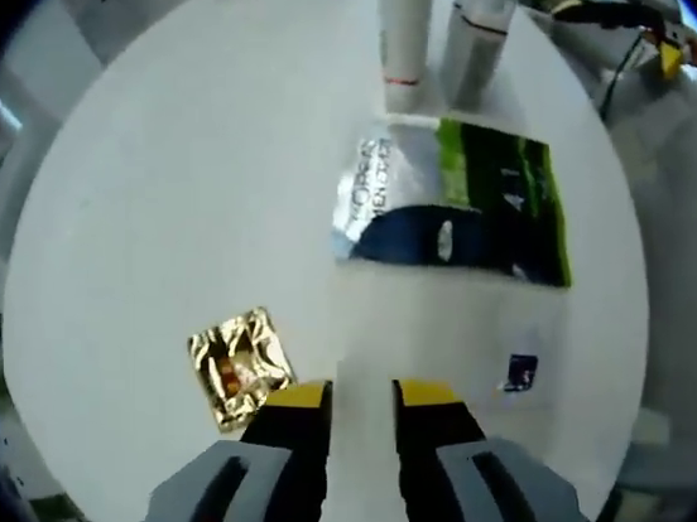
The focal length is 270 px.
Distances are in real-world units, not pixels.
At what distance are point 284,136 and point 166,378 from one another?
19.6 cm

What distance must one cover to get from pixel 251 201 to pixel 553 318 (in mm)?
212

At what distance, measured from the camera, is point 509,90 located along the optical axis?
7.37 inches

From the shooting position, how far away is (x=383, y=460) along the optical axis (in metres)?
0.12

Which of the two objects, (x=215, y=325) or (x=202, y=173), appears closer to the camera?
(x=215, y=325)

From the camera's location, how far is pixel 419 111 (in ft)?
0.59

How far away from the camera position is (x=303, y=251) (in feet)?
0.51

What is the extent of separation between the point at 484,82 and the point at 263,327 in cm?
22.4

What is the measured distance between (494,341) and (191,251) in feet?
0.66

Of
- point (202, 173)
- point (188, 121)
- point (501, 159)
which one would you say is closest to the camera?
point (501, 159)

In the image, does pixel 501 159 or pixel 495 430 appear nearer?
pixel 495 430

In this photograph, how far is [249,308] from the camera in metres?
0.15

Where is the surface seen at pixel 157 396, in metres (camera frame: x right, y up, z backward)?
(-0.137, -0.096, -0.136)

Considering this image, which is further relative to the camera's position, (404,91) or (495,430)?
(404,91)

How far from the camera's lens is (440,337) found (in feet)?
0.44

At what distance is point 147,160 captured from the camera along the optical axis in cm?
19.9

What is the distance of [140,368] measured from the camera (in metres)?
0.14

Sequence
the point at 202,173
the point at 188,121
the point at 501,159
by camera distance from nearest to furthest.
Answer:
the point at 501,159 → the point at 202,173 → the point at 188,121

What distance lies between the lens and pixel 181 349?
14.4cm

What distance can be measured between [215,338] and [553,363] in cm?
21.2

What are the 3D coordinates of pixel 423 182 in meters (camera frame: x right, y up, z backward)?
(0.047, 0.049, -0.158)

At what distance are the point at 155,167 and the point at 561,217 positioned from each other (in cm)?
34.3

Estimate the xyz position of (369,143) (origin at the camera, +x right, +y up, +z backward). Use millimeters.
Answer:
(14, 81, -172)
